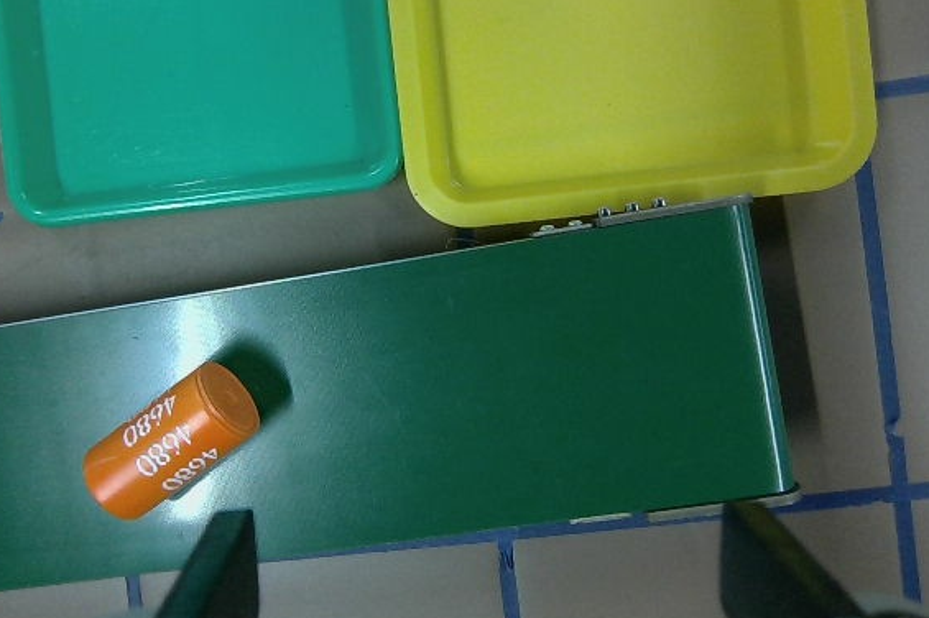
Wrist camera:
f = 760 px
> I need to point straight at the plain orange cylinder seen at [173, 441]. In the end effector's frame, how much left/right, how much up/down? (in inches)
5.7 inches to the left and 2.7 inches down
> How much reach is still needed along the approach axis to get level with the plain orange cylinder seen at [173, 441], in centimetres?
23.1 centimetres
